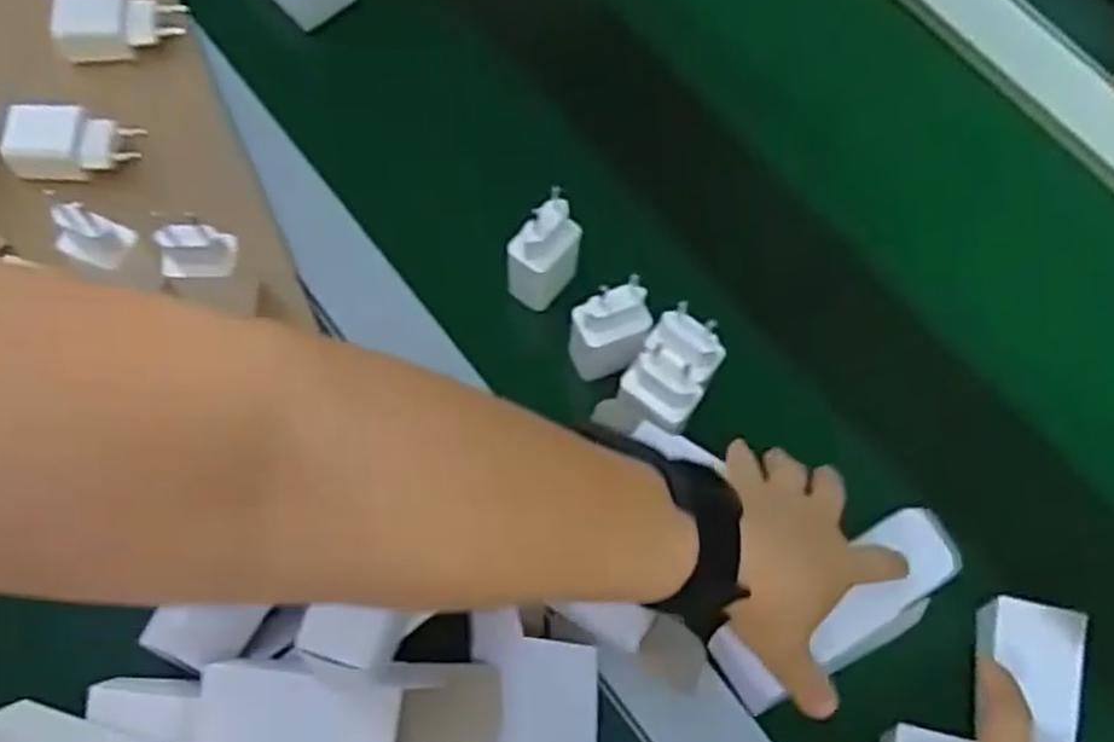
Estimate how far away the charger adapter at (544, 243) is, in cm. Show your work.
Opposite edges: (574, 220), (511, 296)
Physical size ~ 5.8 cm
Apparent size = sqrt((574 - 511)**2 + (296 - 220)**2) = 99 px
Focal length ~ 880 px
Distance from the camera = focal length * physical size / apparent size = 880 * 5.8 / 99 = 51.6 cm
